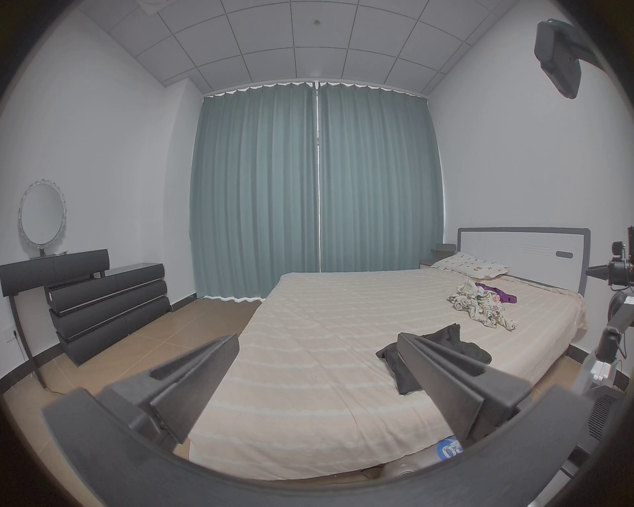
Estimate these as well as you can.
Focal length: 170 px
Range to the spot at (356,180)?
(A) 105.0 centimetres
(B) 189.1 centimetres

(B) 189.1 centimetres

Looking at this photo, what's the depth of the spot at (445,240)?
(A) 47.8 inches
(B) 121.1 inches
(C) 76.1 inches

(C) 76.1 inches

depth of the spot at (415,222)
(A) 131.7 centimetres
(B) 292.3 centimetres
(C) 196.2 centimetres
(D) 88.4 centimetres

(C) 196.2 centimetres

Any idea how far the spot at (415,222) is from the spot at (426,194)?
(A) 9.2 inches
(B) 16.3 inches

(B) 16.3 inches

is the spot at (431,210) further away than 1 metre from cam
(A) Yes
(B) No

(A) Yes

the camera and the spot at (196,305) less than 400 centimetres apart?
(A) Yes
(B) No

(A) Yes

